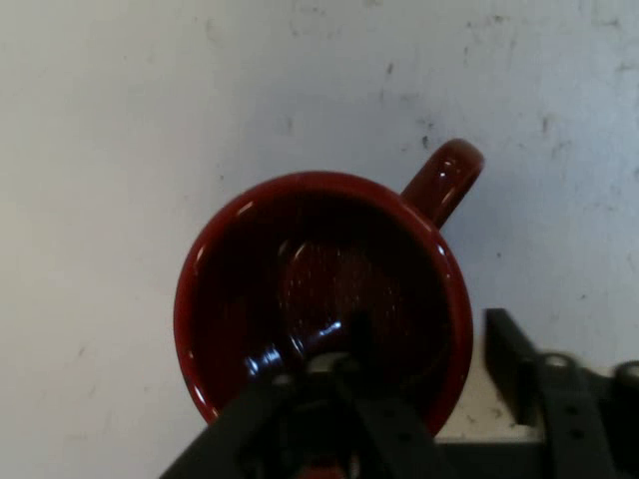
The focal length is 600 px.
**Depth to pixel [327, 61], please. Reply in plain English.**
By my estimate, pixel [327, 61] is 278 millimeters from the camera.

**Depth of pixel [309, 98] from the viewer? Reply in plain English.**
The distance from the camera to pixel [309, 98] is 281 millimeters.

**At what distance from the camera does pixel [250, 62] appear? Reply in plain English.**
The estimated depth of pixel [250, 62] from the camera is 291 millimeters.

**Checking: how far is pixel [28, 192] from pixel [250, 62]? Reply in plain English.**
Pixel [250, 62] lies at a distance from pixel [28, 192] of about 140 millimeters.

